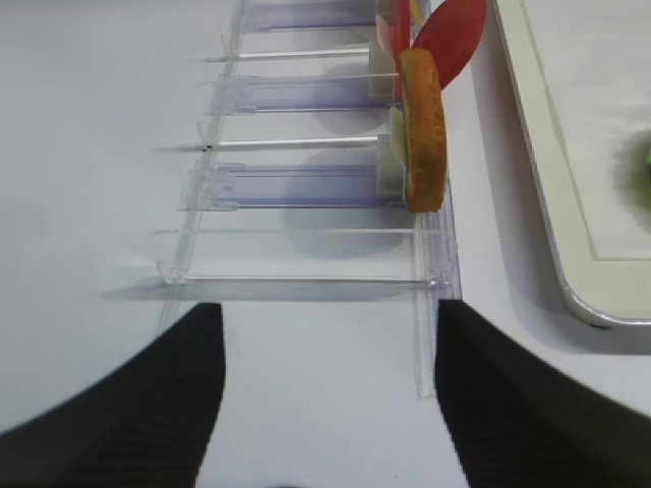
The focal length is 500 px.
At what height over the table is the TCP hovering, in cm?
about 16.3 cm
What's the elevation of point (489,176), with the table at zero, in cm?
about 0.0 cm
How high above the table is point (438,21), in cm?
about 5.2 cm
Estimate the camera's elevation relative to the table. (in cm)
about 27.8 cm
